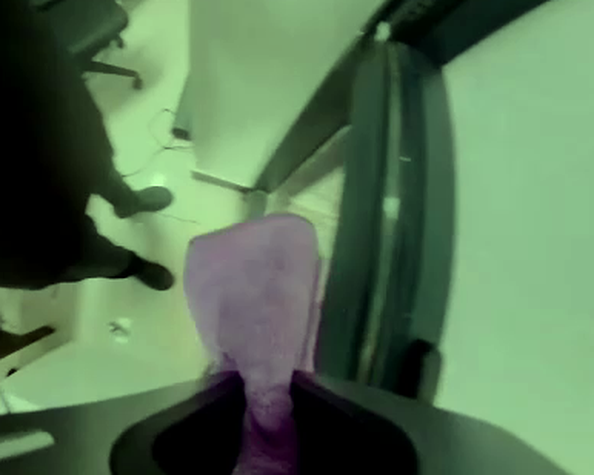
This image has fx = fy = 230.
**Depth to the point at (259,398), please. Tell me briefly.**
Approximately 8.6cm.

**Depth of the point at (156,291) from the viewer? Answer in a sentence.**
It's 103.3cm away.

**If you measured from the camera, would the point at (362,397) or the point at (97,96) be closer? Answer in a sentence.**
The nearer one is the point at (362,397).

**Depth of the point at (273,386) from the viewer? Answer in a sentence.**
The point at (273,386) sits about 8.9cm away.

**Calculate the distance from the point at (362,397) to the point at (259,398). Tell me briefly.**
Roughly 4.6cm.

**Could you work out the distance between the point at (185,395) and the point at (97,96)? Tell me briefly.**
Roughly 203.5cm in a straight line.

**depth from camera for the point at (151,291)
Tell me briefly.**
Maybe 102.6cm.

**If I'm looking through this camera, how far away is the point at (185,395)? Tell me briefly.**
Depth: 6.2cm.

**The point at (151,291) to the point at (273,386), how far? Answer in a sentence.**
My estimate is 120.4cm.

